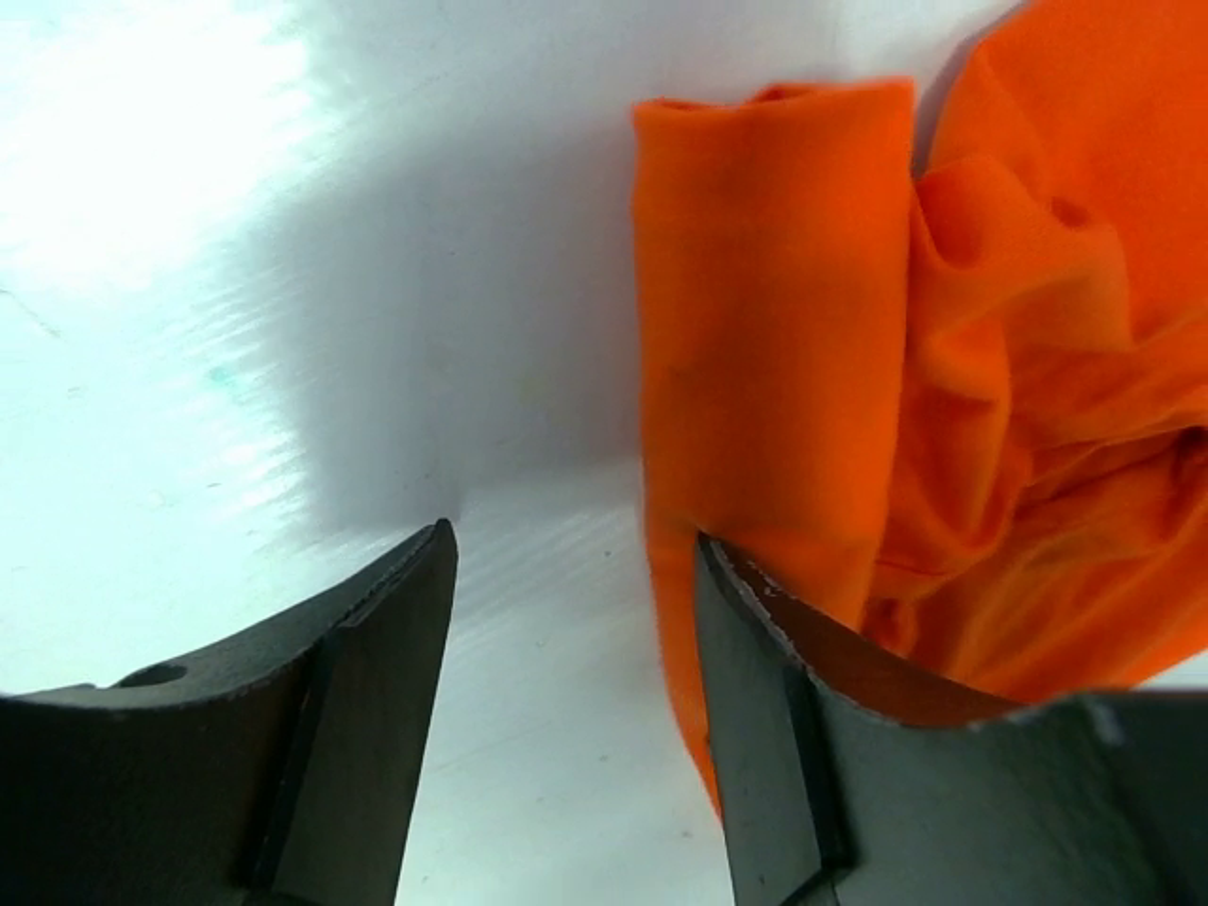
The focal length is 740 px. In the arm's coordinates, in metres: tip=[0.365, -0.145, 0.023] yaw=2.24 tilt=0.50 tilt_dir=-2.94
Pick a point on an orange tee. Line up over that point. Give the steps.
Orange tee: pixel (925, 391)
Going straight down, the gripper lands at: (558, 510)
Gap right in the picture ≈ 0.074 m
Gap up in the picture ≈ 0.029 m
Picture right, in the arm's axes = (cos(yaw), sin(yaw)) = (cos(2.24), sin(2.24)) = (-0.620, 0.784)
Picture up, in the arm's axes = (-sin(yaw), cos(yaw)) = (-0.784, -0.620)
Move = gap right × picture right + gap up × picture up = 0.074 × (-0.620, 0.784) + 0.029 × (-0.784, -0.620) = (-0.069, 0.040) m
Goal = tip + move = (0.365, -0.145) + (-0.069, 0.040) = (0.296, -0.105) m
Length of the move = √((-0.069)² + 0.040²) = 0.080 m
Lined up to begin with (within 0.02 m)? 0.080 ≥ 0.02, so no
